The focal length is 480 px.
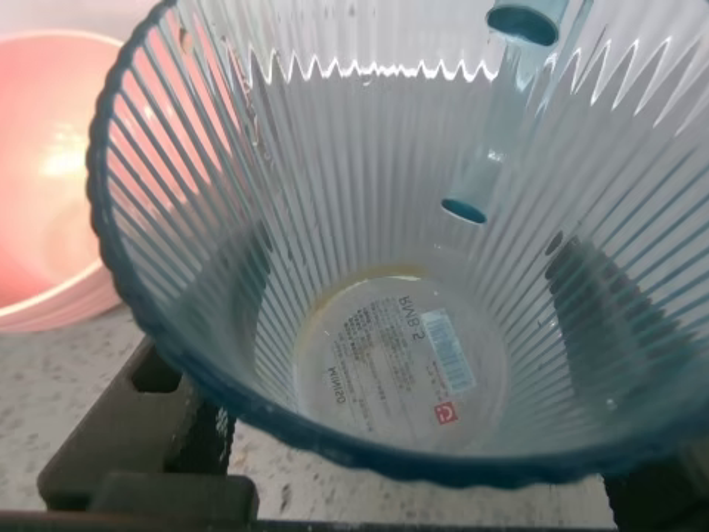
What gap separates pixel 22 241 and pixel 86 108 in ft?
0.25

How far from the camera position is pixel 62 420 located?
0.736 feet

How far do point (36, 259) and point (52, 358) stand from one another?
0.06 metres

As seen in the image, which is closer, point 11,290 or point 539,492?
point 539,492

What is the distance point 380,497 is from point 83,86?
0.24m

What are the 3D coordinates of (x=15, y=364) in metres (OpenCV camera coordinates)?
(-0.166, 0.048, 0.236)

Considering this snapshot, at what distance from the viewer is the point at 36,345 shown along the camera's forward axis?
240 mm

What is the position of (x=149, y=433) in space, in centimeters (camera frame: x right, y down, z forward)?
(-3.1, 2.6, 7.4)

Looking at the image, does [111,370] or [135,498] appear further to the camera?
[111,370]

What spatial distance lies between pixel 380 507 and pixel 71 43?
25.7 centimetres

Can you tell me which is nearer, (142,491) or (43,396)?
(142,491)

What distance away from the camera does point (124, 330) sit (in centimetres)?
24.3

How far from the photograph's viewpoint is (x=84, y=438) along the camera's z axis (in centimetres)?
7.2

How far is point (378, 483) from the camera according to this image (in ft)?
0.69

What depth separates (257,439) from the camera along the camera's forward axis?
220 mm

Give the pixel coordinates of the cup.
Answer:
(458, 253)

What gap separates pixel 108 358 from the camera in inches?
9.34

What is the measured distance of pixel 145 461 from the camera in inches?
2.75
